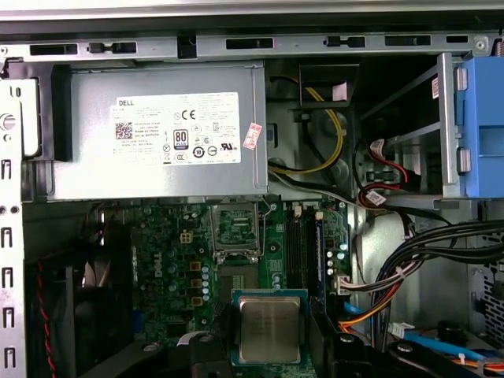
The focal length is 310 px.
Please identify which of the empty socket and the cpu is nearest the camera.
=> Between the empty socket and the cpu, the one that comes first in depth is the cpu.
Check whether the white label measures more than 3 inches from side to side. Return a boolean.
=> false
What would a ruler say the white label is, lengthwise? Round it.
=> The length of the white label is about 3 inches.
